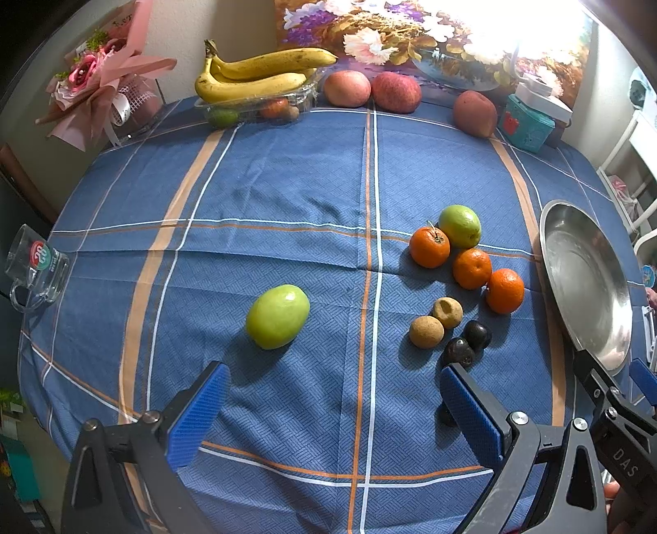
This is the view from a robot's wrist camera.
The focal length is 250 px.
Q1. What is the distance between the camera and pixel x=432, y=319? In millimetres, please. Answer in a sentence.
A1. The camera sees pixel x=432, y=319 at a depth of 177 millimetres.

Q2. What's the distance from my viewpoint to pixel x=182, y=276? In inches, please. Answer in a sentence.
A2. From where the picture was taken, pixel x=182, y=276 is about 8.4 inches away.

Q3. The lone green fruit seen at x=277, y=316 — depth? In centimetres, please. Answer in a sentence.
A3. The lone green fruit seen at x=277, y=316 appears at a camera distance of 16.5 centimetres.

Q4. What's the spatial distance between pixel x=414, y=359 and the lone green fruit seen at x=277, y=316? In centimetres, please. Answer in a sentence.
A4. Measured point to point, pixel x=414, y=359 and the lone green fruit seen at x=277, y=316 are 10.8 centimetres apart.

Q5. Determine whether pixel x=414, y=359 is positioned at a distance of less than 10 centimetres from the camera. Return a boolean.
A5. false

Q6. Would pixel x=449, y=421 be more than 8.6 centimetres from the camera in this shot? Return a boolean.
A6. true

